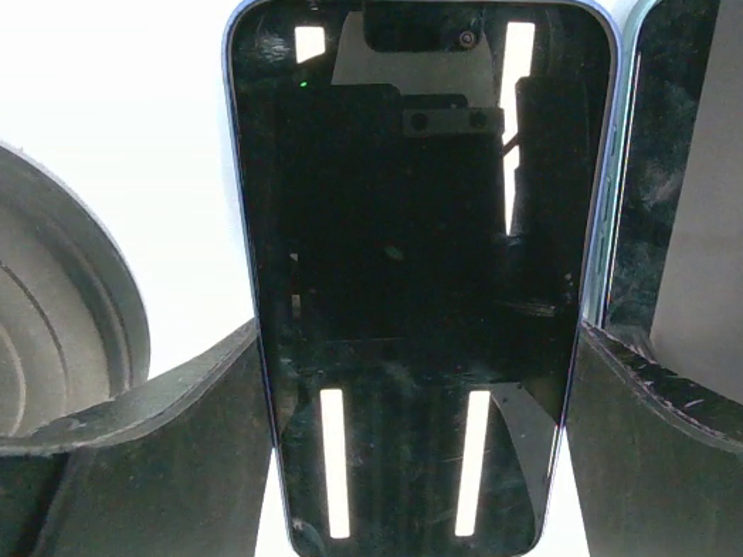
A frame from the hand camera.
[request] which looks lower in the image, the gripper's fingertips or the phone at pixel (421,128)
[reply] the gripper's fingertips
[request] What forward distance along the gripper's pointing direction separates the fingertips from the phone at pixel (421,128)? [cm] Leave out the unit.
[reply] 1
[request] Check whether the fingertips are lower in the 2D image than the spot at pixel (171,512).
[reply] no
